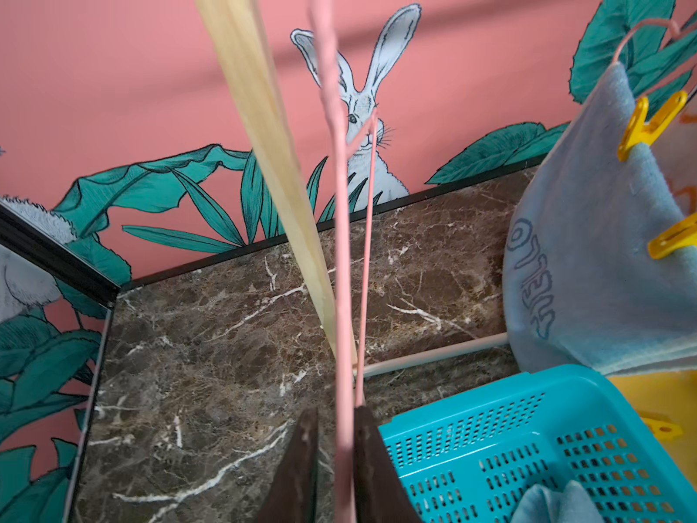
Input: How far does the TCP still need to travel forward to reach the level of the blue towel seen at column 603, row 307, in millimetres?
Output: around 139mm
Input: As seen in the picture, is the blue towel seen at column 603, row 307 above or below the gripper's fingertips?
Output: above
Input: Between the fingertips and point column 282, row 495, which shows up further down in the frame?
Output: point column 282, row 495
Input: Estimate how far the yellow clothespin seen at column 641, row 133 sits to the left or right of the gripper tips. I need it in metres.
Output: right by 0.246m
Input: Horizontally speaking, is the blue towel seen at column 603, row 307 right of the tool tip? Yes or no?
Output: yes
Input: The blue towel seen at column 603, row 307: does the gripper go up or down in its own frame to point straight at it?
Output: down
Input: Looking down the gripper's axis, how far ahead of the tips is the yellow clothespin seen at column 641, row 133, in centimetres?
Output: around 18.4cm
